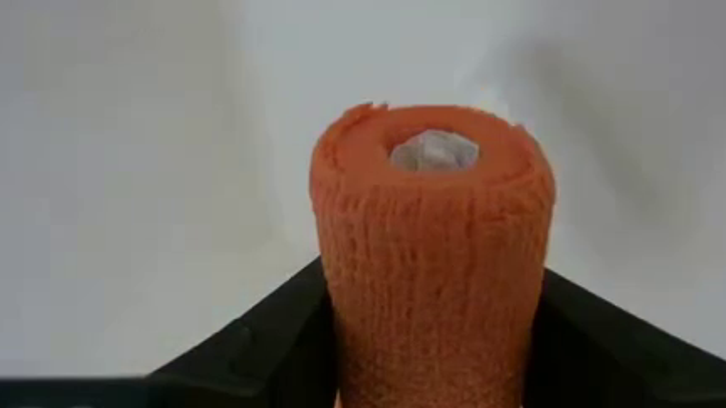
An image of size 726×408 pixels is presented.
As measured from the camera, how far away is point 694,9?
14.0cm

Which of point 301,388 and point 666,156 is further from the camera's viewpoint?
point 666,156

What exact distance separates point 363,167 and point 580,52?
0.113 m

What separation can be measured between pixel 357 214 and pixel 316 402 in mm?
27

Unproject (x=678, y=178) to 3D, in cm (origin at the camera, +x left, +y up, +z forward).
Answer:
(-10.0, 0.8, 16.8)

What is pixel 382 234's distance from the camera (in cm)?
7.4

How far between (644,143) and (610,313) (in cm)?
10.9

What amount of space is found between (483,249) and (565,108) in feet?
0.387

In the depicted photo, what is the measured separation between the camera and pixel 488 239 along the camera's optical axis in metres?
0.073

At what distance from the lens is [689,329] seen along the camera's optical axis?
0.646ft

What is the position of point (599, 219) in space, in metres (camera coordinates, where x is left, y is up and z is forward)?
(-0.084, -0.005, 0.190)

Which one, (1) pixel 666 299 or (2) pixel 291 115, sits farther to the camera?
(2) pixel 291 115

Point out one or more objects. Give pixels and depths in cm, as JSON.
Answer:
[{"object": "orange cylinder", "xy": [434, 262], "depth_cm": 7.4}]

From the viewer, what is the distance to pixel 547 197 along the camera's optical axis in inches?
3.10

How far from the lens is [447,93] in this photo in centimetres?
19.2

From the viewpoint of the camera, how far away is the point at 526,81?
0.175 metres

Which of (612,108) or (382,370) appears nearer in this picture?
(382,370)

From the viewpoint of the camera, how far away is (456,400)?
0.273ft
